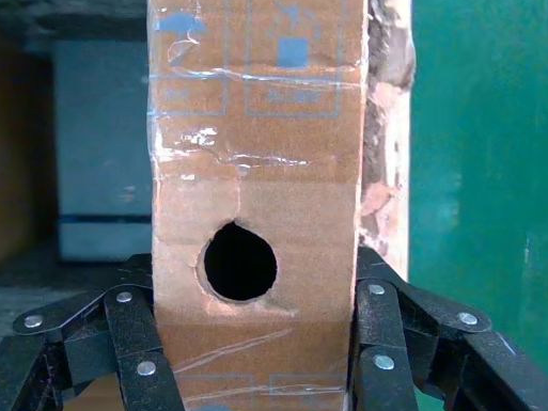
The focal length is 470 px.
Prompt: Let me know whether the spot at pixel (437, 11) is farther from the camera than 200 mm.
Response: yep

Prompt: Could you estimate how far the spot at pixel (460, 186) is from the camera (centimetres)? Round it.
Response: 42 cm or so.

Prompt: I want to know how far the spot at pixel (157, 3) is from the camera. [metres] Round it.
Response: I'd estimate 0.10 m.

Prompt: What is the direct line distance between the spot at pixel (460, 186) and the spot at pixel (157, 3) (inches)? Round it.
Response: Estimated: 15 in.

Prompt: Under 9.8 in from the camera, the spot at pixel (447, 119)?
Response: nope

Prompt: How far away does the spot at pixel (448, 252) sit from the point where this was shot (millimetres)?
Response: 429 mm or so.

